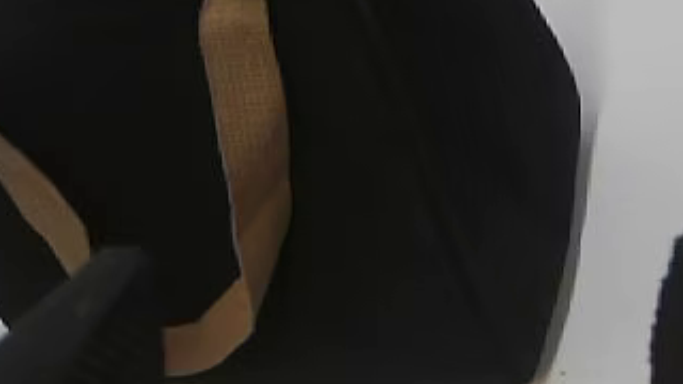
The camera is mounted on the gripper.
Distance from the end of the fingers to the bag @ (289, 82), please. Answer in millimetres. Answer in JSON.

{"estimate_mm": 243}

